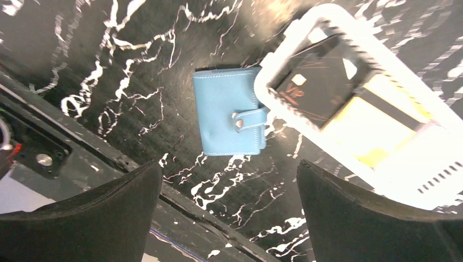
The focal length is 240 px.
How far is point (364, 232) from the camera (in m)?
0.073
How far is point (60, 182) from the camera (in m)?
0.359
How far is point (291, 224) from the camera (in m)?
0.368
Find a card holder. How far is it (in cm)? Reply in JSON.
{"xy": [232, 113], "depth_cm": 27.5}
